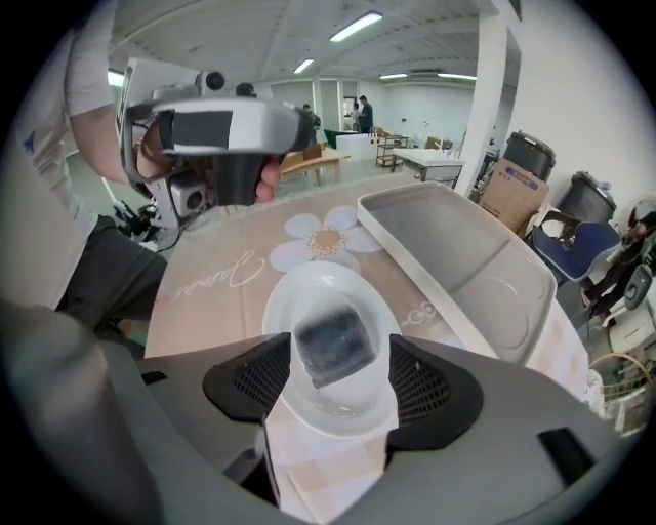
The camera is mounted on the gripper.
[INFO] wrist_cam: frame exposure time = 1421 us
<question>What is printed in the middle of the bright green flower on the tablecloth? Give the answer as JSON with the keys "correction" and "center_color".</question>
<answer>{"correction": "The flower's petals are white, not bright green.", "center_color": "orange-brown"}</answer>
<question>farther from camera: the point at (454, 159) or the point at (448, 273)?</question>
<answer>The point at (454, 159)</answer>
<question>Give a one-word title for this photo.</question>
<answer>Workshop</answer>
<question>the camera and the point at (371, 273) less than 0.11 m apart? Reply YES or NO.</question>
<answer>NO</answer>
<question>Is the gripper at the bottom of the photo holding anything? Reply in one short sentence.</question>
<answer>It doesn't appear to be gripping anything, though its open jaws are around a dish with a dark rectangular item on it.</answer>
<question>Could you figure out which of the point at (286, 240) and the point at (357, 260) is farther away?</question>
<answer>The point at (286, 240)</answer>
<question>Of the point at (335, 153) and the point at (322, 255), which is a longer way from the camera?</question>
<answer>The point at (335, 153)</answer>
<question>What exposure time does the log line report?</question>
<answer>The log line reports an exposure time of 1421 us.</answer>
